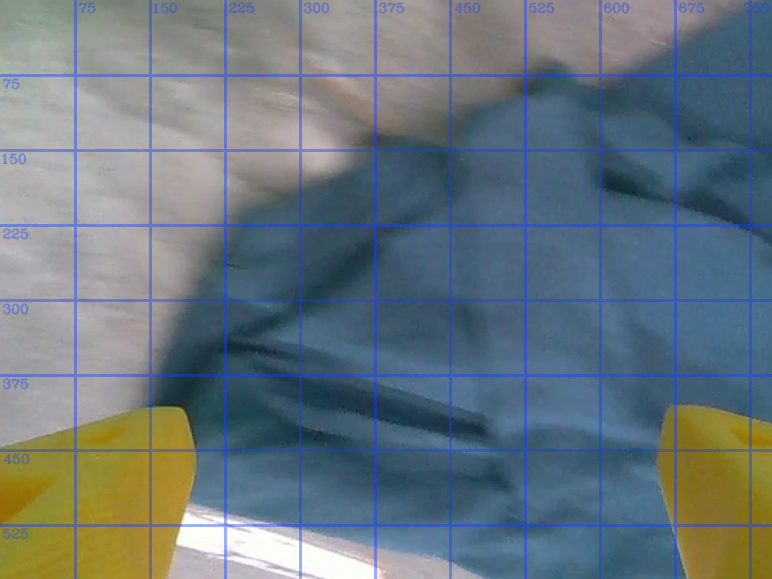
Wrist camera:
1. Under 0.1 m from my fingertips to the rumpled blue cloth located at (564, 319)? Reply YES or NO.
NO
